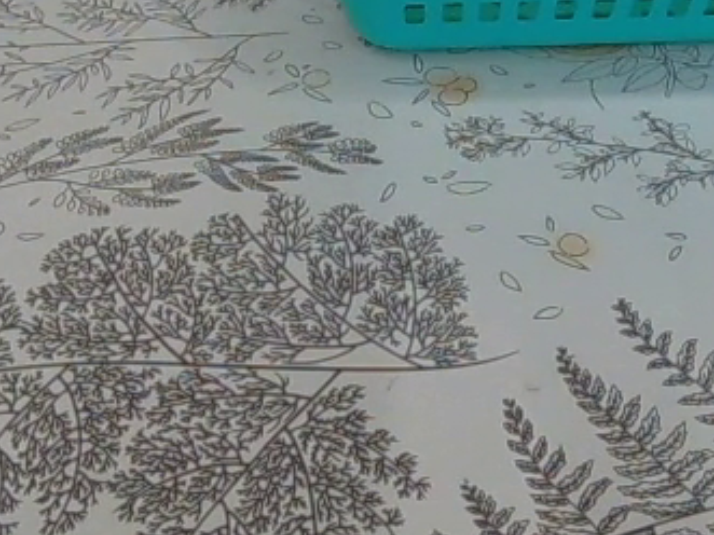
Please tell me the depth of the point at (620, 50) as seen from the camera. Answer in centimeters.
24.9 centimeters
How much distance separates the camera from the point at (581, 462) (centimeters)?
17.1 centimeters
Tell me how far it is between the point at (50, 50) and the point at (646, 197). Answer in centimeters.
18.6 centimeters
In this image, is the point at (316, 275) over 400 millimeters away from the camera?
nope
